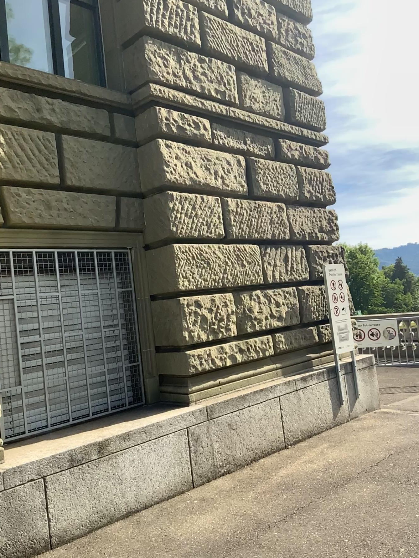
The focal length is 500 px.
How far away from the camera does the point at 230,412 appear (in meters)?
4.70

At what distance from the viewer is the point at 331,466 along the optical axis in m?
4.42

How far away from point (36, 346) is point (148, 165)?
1975 millimetres

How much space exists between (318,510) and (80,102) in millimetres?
3876

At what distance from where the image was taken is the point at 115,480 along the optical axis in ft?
12.5

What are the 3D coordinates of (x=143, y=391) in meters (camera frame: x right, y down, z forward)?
(-0.64, 1.10, 4.93)

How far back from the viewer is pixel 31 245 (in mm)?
4195

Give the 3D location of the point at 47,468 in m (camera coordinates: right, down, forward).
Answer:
(-1.11, 1.30, 3.44)

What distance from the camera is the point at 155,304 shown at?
4843mm

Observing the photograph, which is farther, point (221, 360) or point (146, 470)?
point (221, 360)

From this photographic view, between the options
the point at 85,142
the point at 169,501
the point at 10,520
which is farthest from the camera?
the point at 85,142

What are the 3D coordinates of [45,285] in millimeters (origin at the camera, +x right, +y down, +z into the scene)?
(-1422, 57, 4353)

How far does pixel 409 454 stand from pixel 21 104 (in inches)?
179

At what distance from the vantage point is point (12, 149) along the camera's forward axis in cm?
405

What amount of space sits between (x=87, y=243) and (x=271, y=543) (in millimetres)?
2849

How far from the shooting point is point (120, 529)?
11.7 feet

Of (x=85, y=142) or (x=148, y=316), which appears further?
(x=148, y=316)

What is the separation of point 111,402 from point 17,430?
37.1 inches

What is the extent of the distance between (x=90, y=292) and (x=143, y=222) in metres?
0.84

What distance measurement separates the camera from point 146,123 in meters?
4.82

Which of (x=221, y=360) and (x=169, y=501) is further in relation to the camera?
(x=221, y=360)

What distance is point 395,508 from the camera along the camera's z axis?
3528mm

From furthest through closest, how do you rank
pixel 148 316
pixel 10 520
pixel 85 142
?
pixel 148 316
pixel 85 142
pixel 10 520
